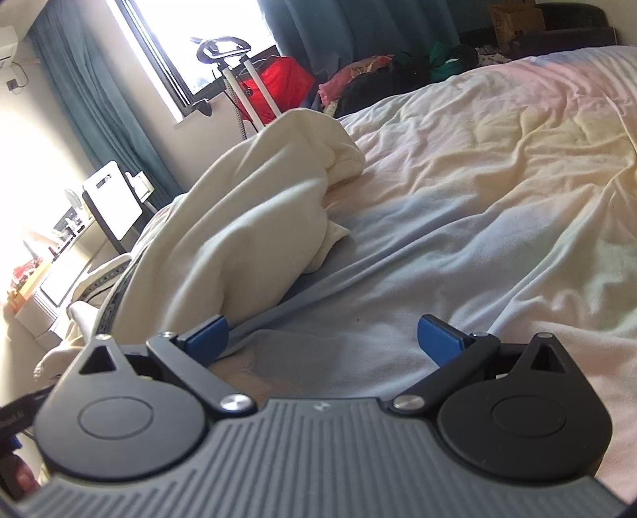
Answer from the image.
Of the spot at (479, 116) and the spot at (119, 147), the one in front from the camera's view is the spot at (479, 116).
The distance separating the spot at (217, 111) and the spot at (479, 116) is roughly 158.6 cm.
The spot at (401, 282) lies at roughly 24.1 cm from the camera.
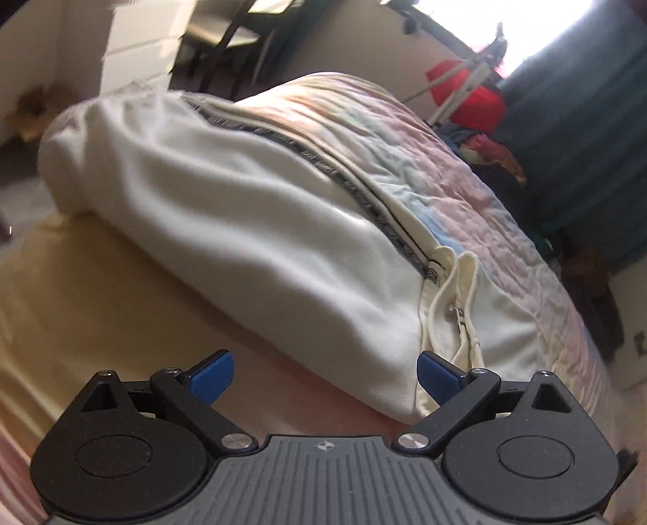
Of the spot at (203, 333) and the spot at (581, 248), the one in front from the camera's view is the spot at (203, 333).
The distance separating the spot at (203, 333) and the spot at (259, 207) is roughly 10.6 cm.
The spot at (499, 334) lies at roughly 37.5 cm from the camera.
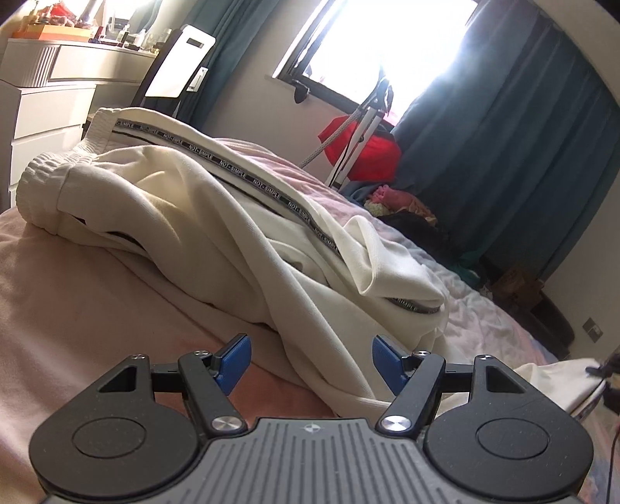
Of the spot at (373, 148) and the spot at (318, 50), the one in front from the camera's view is the spot at (373, 148).
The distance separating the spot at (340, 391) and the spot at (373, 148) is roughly 127.3 cm.
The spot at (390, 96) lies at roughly 112.8 cm from the camera.
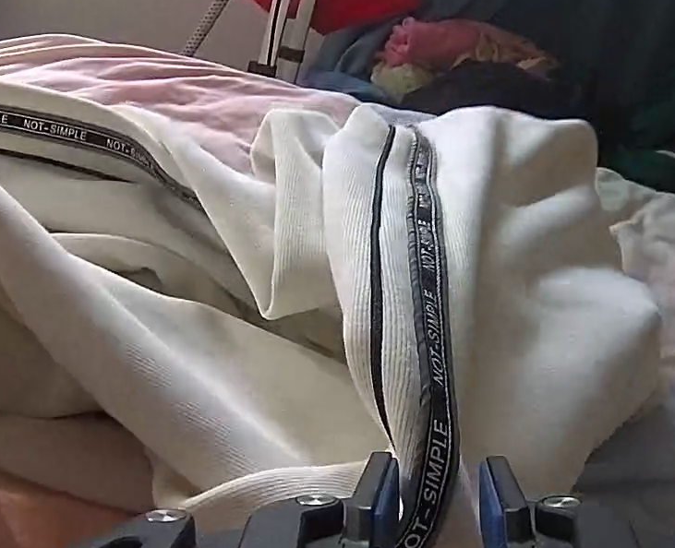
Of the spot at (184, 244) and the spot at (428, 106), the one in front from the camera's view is the spot at (184, 244).
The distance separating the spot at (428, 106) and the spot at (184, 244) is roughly 98.5 cm.
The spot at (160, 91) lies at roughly 59.2 cm from the camera.
